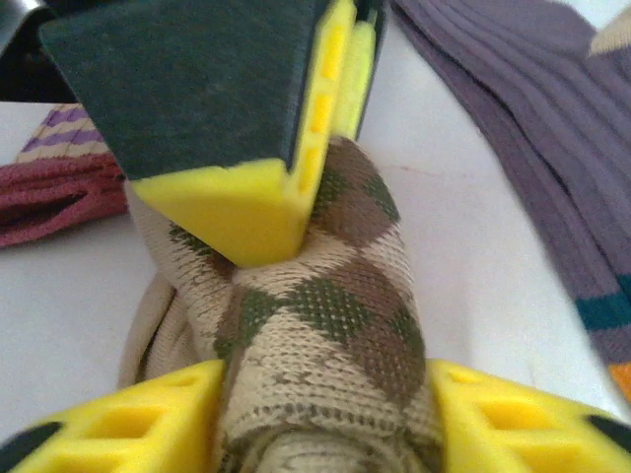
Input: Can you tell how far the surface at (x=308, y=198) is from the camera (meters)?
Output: 0.079 m
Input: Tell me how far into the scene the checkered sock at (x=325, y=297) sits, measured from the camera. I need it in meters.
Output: 0.072 m
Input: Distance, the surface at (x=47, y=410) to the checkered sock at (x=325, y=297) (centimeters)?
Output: 9.8 cm
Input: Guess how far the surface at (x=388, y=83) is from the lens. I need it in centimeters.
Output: 19.2 cm
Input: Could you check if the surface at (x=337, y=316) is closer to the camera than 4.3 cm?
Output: no
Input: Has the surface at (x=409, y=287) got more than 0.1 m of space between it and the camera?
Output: no
